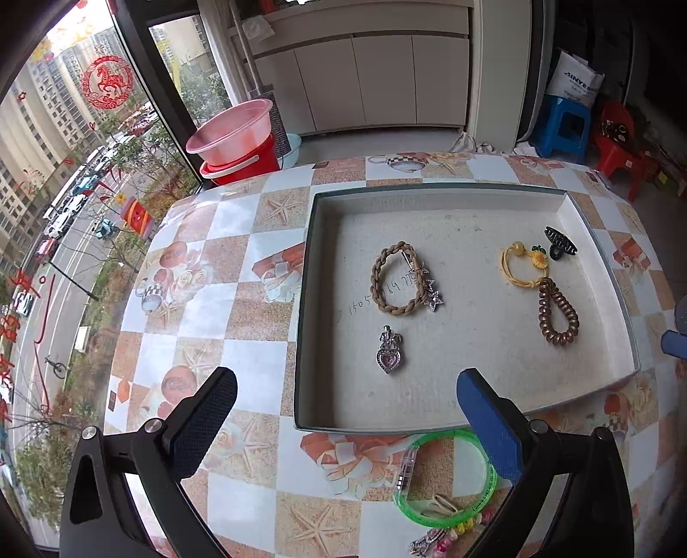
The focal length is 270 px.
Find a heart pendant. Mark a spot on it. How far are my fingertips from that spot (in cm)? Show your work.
Where the fingertips would meet: pixel (346, 362), depth: about 13.1 cm
Heart pendant: pixel (389, 356), depth: about 18.8 cm
Ahead = object depth - fingertip depth = 18.8 - 13.1 = 5.7 cm
Right of the fingertips: about 3.1 cm
Down from the fingertips: about 1.1 cm
Straight-line distance = sqrt(ahead^2 + right^2 + down^2) = sqrt(5.7^2 + 3.1^2 + 1.1^2) = 6.6 cm
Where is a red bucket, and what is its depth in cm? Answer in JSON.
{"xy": [250, 163], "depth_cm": 86.9}
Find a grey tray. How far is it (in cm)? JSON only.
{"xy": [430, 193], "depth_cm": 24.0}
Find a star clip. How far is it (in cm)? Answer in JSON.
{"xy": [427, 286], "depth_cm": 20.7}
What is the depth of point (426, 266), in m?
0.224
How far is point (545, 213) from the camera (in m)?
0.236
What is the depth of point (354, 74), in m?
0.997
